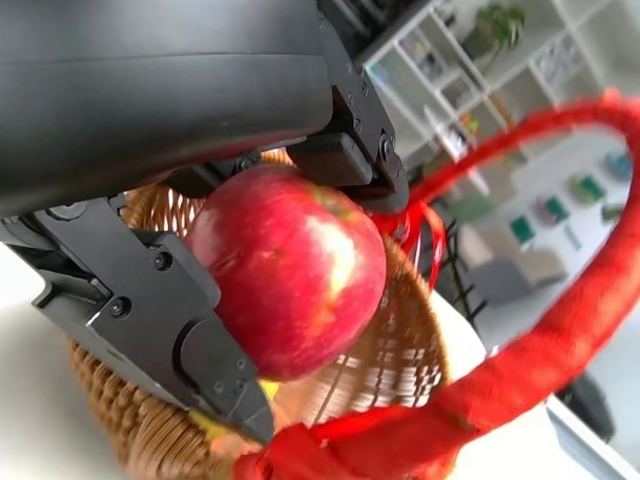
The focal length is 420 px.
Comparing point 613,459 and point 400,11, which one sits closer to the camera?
point 613,459

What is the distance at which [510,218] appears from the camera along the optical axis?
338.9cm

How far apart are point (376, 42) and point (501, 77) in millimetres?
1029

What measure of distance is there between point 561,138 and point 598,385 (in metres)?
2.164

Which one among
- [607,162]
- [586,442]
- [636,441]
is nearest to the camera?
[586,442]

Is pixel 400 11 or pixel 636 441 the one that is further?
pixel 400 11

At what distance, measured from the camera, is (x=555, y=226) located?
3018mm

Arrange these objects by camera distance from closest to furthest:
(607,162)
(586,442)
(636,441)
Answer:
(586,442)
(636,441)
(607,162)

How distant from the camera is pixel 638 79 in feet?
10.372

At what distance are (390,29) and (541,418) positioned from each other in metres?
3.055

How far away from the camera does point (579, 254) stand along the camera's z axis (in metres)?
2.746

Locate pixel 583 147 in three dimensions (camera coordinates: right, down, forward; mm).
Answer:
(2090, -734, 3219)

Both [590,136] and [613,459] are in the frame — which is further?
[590,136]

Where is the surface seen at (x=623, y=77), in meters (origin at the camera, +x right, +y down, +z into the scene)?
(2.423, -1.301, 3.223)

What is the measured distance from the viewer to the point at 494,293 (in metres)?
2.655

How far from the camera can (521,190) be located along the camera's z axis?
3.471 meters

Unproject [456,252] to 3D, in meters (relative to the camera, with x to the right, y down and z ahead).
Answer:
(0.904, 0.083, 2.735)

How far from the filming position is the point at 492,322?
2957 mm

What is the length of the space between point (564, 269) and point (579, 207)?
55.4 cm

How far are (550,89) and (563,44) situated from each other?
335mm

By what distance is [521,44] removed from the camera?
10.424 feet

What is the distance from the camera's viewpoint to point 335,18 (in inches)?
119.44

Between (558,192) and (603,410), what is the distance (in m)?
1.708
